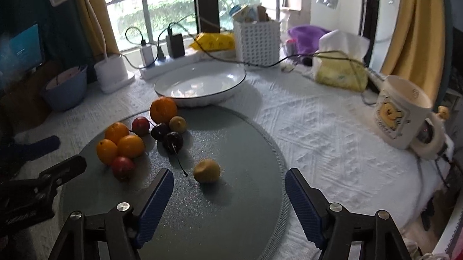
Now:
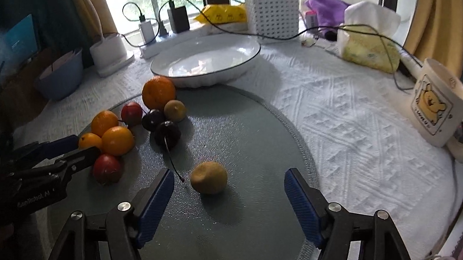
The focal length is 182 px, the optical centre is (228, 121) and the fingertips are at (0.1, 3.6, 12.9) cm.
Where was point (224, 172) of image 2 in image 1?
[218, 167]
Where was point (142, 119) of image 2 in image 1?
[151, 130]
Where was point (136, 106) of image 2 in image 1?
[145, 120]
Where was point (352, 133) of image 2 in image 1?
[317, 141]
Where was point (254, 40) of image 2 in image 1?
[241, 68]
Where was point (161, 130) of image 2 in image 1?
[168, 138]
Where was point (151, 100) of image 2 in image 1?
[158, 115]
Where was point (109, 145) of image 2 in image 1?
[125, 148]
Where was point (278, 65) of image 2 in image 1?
[260, 89]
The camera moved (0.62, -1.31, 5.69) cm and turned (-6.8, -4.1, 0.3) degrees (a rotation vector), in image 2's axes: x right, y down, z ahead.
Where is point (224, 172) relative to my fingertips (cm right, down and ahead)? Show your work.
Same point in image 1: (218, 167)
Lens distortion: small
With the camera's turn undone = (218, 167) rotated by (6.8, 4.1, -0.3) degrees = (231, 145)
Shift in y = 145 − 172 = -27 px
Pixels from centre = 145 − 121 = 24 px
Depth = (focal length × move down − pixels from centre × move ahead) / shift = (182 × (-1.31) − 24 × 5.69) / (-27) = (-238.42 − 136.56) / (-27) = -374.98 / (-27) = 13.9 cm
Right of the camera = (x − centre x) × depth / focal length = (224 − 228) × 13.9 / 182 = -0.3 cm
Down from the camera = (y − centre y) × depth / focal length = (172 − 121) × 13.9 / 182 = 3.9 cm
Offset = (right, down, depth) − fingertips = (-0.3, 3.9, 13.9) − (0.1, 3.6, 12.9) = (-0.4, 0.3, 1.0) cm
Between the fingers? maybe
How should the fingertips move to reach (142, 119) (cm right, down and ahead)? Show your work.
Same point in image 1: (151, 130)
Lens distortion: small
With the camera's turn undone = (151, 130) rotated by (6.8, 4.1, -0.3) degrees = (166, 109)
Shift in x = 166 − 142 = 24 px
Pixels from centre = 166 − 228 = -62 px
Depth = (focal length × move right − pixels from centre × move ahead) / shift = (182 × 0.62 − (-62) × 5.69) / 24 = (112.84 − (-352.78)) / 24 = 465.62 / 24 = 19.4 cm
Right of the camera ≈ -9.9 cm
Down from the camera ≈ -0.3 cm
Offset = (right, down, depth) − fingertips = (-9.9, -0.3, 19.4) − (0.1, 3.6, 12.9) = (-10.0, -3.9, 6.5) cm
Between the fingers? no
